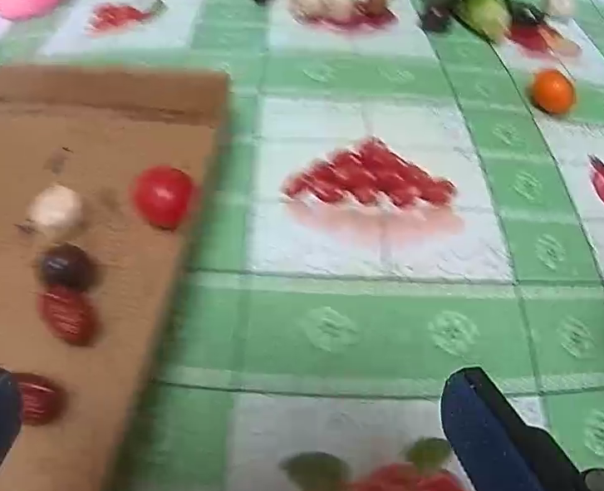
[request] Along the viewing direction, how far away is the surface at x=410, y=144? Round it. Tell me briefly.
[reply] Roughly 30 centimetres.
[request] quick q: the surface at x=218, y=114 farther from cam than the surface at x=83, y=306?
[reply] yes
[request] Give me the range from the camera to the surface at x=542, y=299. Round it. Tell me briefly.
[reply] Depth: 24 centimetres.
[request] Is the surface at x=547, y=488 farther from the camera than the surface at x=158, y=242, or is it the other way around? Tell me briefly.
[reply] Probably the surface at x=158, y=242.
